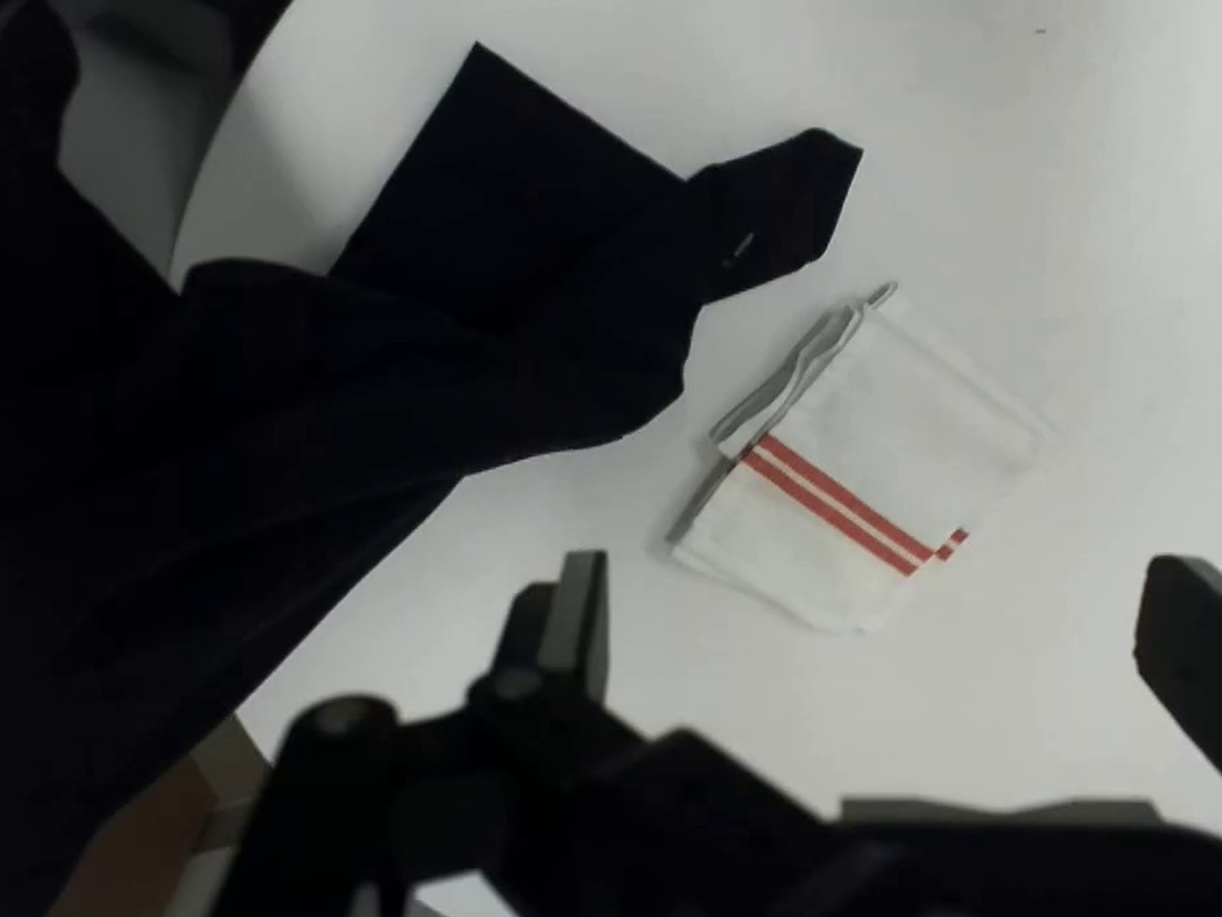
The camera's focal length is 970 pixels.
Input: Width of the white cloth at (877, 445) please. In cm, please.
Output: 18.5 centimeters
Input: distance camera the white cloth at (877, 445)
In cm, please.
Output: 55.2 centimeters
